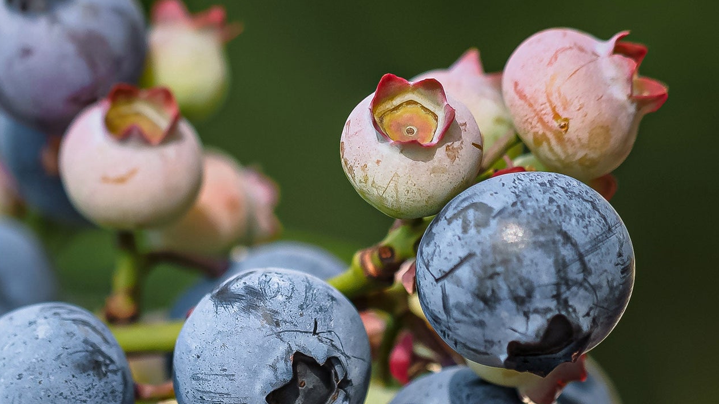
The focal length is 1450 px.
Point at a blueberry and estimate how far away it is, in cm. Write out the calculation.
Location: (526, 271)
Edges: (418, 292), (631, 250)
Apparent size = sqrt((631 - 418)^2 + (292 - 250)^2) = 217 px
Physical size ≈ 1.6 cm
Depth = focal length * physical size / apparent size = 1450 * 1.6 / 217 = 10.7 cm
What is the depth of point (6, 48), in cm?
14.3
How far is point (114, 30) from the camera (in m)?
0.143
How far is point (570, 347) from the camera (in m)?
0.107
